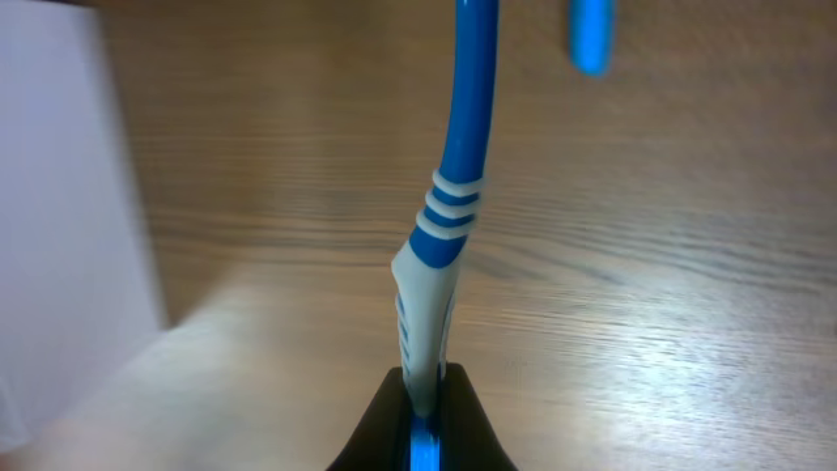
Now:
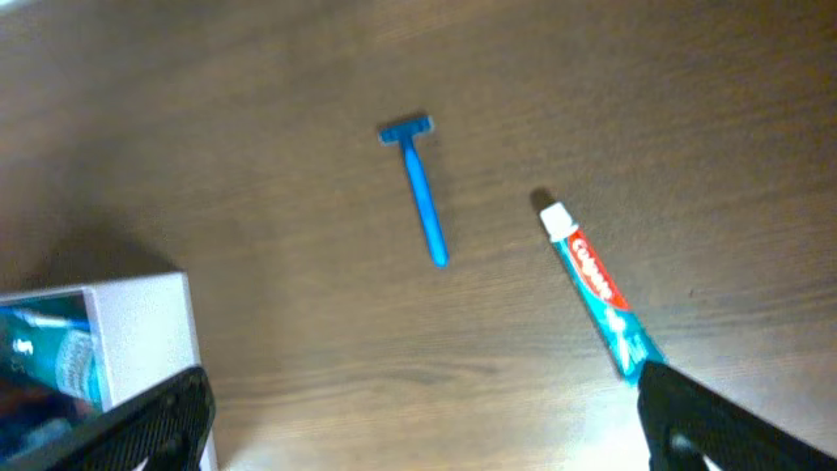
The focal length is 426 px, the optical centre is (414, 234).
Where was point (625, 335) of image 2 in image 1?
out of view
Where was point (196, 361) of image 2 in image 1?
[132, 174]
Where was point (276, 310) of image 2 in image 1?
[259, 112]
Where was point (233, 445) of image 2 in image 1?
[189, 301]
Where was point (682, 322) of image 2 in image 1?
out of view
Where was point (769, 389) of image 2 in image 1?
out of view
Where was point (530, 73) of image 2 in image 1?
out of view
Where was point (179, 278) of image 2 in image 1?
[85, 20]
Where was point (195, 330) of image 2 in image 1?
[126, 123]
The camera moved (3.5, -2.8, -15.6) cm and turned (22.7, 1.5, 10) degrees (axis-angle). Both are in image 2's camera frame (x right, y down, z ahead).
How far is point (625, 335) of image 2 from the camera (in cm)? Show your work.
Same point in image 1: out of view, so can't triangulate
Depth by eye ≈ 30.1 cm
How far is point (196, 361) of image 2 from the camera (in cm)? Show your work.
Same point in image 1: (132, 174)
Lens distortion: small
Corrected for the turn = (132, 174) rotated by (-22.7, -1.5, -10) degrees = (110, 401)
Shift in x = 110 − 196 = -86 px
Pixels from centre = 110 − 414 = -304 px
Depth = (focal length × move right − pixels from centre × move ahead) / shift = (426 × 3.5 − (-304) × (-15.6)) / (-86) = (1491 − 4742.4) / (-86) = -3251.4 / (-86) = 37.8 cm
